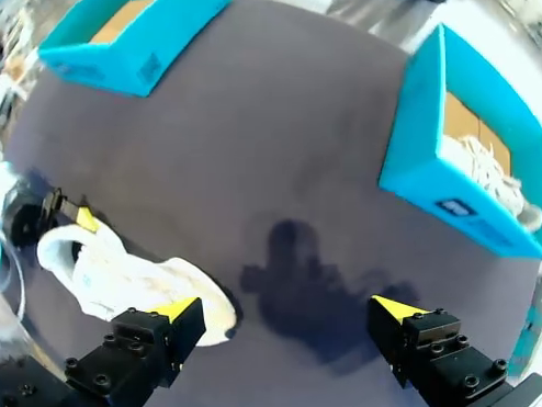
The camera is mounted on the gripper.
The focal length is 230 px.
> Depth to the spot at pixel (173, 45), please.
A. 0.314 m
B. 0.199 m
A
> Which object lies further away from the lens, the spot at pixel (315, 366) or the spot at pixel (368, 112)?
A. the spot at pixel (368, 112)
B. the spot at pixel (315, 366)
A
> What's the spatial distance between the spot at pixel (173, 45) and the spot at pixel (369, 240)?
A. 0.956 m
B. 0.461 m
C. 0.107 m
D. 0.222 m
B
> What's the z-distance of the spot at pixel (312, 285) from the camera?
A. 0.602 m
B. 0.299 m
B
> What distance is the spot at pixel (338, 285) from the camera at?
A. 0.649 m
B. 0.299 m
B
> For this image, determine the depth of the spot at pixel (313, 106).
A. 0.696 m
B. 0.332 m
B
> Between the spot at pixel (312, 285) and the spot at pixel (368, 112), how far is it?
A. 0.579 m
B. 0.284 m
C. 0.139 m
B
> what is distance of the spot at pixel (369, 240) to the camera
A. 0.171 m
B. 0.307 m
B
